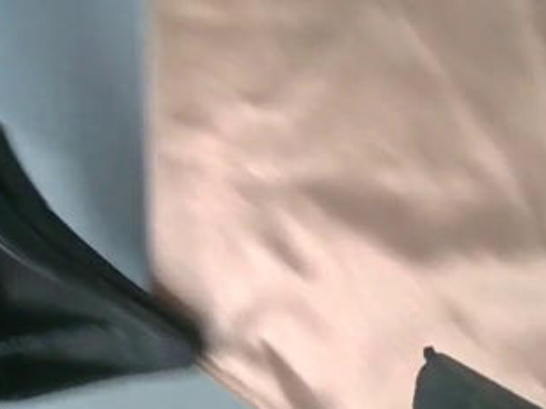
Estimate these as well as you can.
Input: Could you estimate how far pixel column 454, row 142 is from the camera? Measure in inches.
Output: 7.3 inches
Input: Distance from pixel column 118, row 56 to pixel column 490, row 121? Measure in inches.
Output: 6.3 inches
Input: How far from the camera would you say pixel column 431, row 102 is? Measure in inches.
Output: 7.4 inches
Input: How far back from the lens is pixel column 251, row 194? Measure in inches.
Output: 9.7 inches
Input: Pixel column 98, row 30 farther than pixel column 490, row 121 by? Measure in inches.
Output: 4.6 inches
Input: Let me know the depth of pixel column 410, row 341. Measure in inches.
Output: 8.3 inches
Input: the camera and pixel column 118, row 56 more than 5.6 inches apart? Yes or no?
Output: Yes
